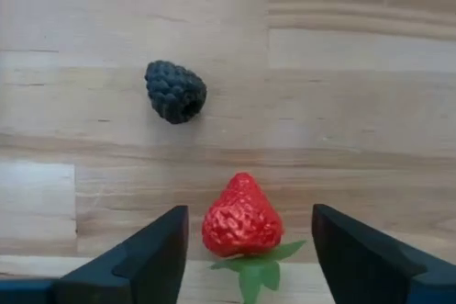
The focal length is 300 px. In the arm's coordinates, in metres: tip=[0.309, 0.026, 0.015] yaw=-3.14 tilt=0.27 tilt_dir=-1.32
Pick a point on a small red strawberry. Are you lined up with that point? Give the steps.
Small red strawberry: pixel (243, 224)
Going straight down, the gripper lands at: (254, 215)
Offset right in the picture ~ -0.004 m
Offset up in the picture ~ -0.004 m
Picture right, in the arm's axes = (cos(yaw), sin(yaw)) = (cos(-3.14), sin(-3.14)) = (-1.000, -0.002)
Picture up, in the arm's axes = (-sin(yaw), cos(yaw)) = (0.002, -1.000)
Move = offset right * picture right + offset up * picture up = -0.004 * (-1.000, -0.002) + (-0.004) * (0.002, -1.000) = (0.004, 0.004) m
New position = tip + move = (0.309, 0.026) + (0.004, 0.004) = (0.313, 0.030) m
Length of the move = sqrt(0.004**2 + 0.004**2) = 0.006 m
Lined up (within 0.02 m)? 0.006 < 0.02, so yes
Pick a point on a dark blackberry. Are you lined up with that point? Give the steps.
Dark blackberry: pixel (176, 87)
Going straight down, the gripper lands at: (254, 215)
Offset right in the picture ~ -0.030 m
Offset up in the picture ~ 0.048 m
Picture right, in the arm's axes = (cos(yaw), sin(yaw)) = (cos(-3.14), sin(-3.14)) = (-1.000, -0.002)
Picture up, in the arm's axes = (-sin(yaw), cos(yaw)) = (0.002, -1.000)
Move = offset right * picture right + offset up * picture up = -0.030 * (-1.000, -0.002) + 0.048 * (0.002, -1.000) = (0.030, -0.048) m
New position = tip + move = (0.309, 0.026) + (0.030, -0.048) = (0.339, -0.022) m
Length of the move = sqrt(0.030**2 + (-0.048)**2) = 0.057 m
Lined up (within 0.02 m)? 0.057 >= 0.02, so no
